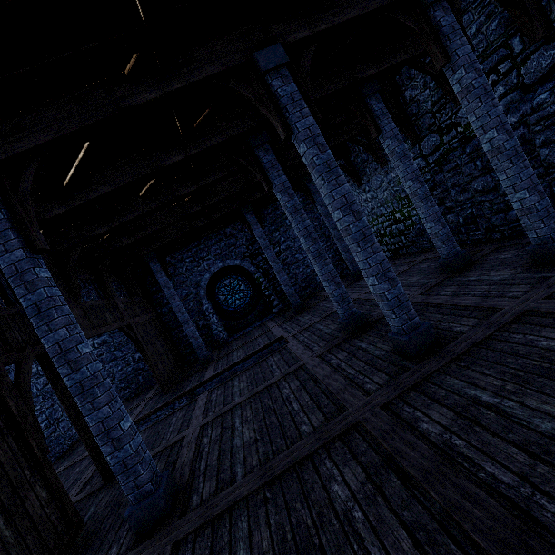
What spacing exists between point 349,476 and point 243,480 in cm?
156

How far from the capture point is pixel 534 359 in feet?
11.2

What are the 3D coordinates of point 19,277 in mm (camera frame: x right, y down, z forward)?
(-3488, -5, 3892)

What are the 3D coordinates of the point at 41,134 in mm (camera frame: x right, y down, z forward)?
(-3342, -2023, 4040)

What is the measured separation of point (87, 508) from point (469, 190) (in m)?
12.1

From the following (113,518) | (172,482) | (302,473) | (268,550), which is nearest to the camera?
(268,550)

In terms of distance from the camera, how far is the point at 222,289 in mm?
16575

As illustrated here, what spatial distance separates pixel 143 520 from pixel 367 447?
10.4 feet

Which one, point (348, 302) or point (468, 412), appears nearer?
point (468, 412)

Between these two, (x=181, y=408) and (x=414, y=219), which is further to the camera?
(x=414, y=219)

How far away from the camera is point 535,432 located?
2.59 metres

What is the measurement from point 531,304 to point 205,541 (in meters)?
5.39

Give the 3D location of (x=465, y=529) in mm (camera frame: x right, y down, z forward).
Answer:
(1360, 1818, 2153)

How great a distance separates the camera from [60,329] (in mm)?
3948

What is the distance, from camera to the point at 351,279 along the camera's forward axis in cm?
1458

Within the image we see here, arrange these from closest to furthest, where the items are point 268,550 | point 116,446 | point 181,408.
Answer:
1. point 268,550
2. point 116,446
3. point 181,408

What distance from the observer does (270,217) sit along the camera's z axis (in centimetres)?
1602

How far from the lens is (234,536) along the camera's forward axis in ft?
10.4

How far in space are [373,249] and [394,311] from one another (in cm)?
105

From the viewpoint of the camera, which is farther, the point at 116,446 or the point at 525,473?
the point at 116,446

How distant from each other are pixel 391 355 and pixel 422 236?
865 centimetres

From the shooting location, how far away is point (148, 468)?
415 centimetres

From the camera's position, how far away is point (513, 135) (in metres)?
5.19
